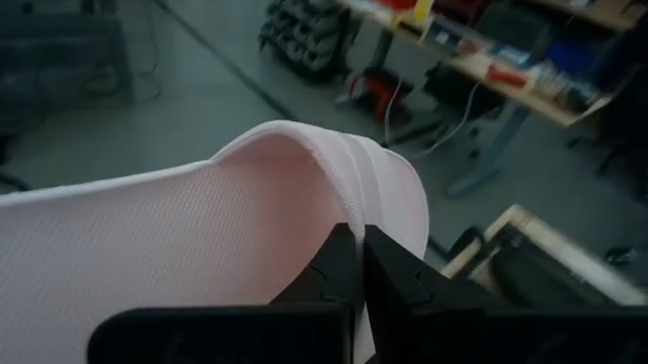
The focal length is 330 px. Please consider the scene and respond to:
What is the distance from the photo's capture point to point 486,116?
2.369 meters

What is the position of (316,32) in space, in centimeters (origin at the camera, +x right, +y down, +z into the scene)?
(-7.8, -122.7, 263.1)

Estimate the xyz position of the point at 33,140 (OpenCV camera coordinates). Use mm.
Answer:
(-1629, -250, 1807)

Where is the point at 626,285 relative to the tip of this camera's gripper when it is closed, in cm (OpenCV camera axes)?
(65.5, 20.5, 61.0)

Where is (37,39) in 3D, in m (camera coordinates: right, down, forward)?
(-1.609, -0.811, 1.813)

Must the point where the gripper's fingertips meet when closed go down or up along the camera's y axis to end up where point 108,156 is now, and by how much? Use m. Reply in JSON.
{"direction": "up", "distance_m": 0.182}

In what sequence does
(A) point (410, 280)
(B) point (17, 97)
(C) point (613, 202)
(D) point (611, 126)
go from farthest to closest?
(D) point (611, 126)
(C) point (613, 202)
(B) point (17, 97)
(A) point (410, 280)

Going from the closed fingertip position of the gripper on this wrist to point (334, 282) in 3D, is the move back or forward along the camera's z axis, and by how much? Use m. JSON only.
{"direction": "back", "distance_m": 0.044}

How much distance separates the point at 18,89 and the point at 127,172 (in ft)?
3.084

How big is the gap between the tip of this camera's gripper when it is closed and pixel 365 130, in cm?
249.8

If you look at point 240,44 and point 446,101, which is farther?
point 240,44

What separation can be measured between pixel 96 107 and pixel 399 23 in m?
2.043

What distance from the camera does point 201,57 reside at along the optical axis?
2.942m

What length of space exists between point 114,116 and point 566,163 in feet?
11.328

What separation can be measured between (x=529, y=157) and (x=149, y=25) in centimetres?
368.3

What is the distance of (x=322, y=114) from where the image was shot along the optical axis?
2.608m

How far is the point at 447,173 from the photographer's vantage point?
2281 millimetres

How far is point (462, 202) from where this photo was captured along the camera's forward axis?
2.081 metres

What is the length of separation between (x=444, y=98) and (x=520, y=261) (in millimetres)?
2139

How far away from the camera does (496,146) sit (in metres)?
2.196

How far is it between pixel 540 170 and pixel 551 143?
1.946 ft

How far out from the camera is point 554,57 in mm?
3215

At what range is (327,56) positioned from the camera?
2.818 metres

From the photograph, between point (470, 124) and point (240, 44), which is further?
point (240, 44)

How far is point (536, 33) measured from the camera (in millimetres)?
2169

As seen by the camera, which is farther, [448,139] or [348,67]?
[348,67]

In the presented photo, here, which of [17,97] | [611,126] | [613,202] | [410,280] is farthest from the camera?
[611,126]
